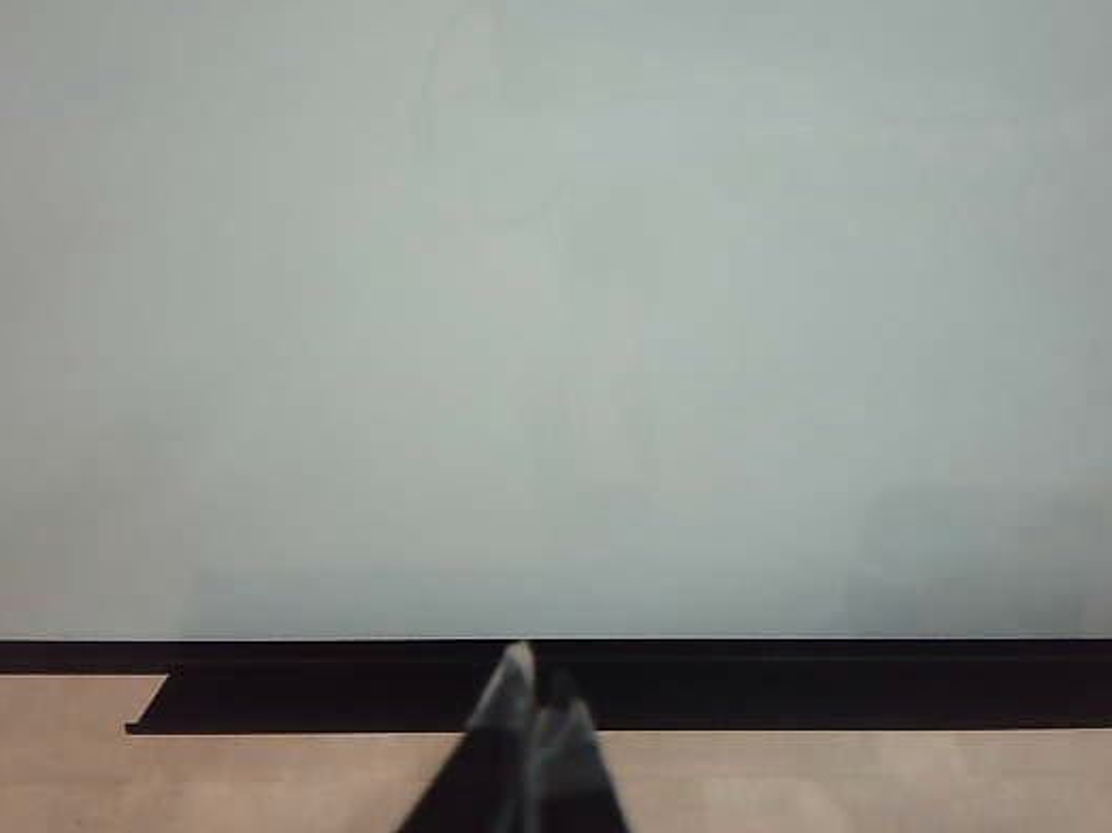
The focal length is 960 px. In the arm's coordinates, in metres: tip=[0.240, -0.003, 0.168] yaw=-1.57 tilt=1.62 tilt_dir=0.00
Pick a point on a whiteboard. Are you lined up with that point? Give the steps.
Whiteboard: at (610, 237)
Spot straight below the gripper: below the picture
Error right in the picture ≈ -0.001 m
Error up in the picture ≈ 0.314 m
Picture right, in the arm's axes = (cos(yaw), sin(yaw)) = (cos(-1.57), sin(-1.57)) = (0.001, -1.000)
Picture up, in the arm's axes = (-sin(yaw), cos(yaw)) = (1.000, 0.001)
Move = error right × picture right + error up × picture up = -0.001 × (0.001, -1.000) + 0.314 × (1.000, 0.001) = (0.314, 0.001) m
Goal = tip + move = (0.240, -0.003) + (0.314, 0.001) = (0.554, -0.002) m
Length of the move = √(0.314² + 0.001²) = 0.314 m
Lined up (within 0.02 m)? 0.314 ≥ 0.02, so no
